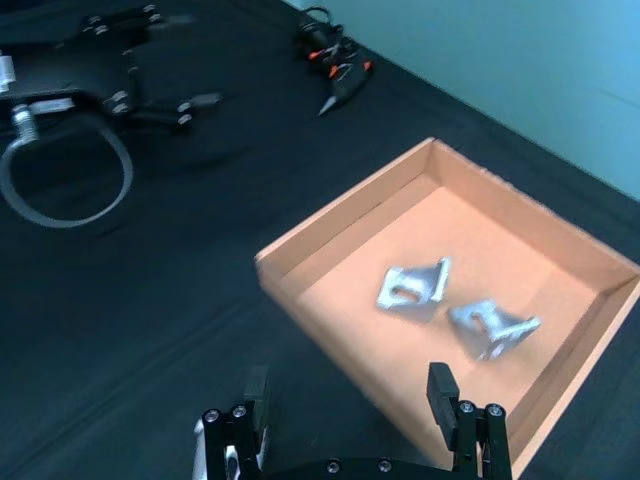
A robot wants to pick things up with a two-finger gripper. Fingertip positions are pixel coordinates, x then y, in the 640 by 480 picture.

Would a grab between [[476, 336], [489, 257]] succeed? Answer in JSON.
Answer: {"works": false, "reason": "misses"}

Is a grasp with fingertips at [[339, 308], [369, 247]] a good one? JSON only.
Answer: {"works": false, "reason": "misses"}

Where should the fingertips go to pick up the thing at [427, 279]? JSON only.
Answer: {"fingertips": [[401, 326], [430, 261]]}

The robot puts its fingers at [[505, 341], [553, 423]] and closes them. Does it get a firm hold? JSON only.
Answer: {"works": false, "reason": "finger_hits_object"}

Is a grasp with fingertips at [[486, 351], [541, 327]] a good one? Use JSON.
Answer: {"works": false, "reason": "finger_hits_object"}

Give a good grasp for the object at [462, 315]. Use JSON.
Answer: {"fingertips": [[470, 300], [510, 374]]}

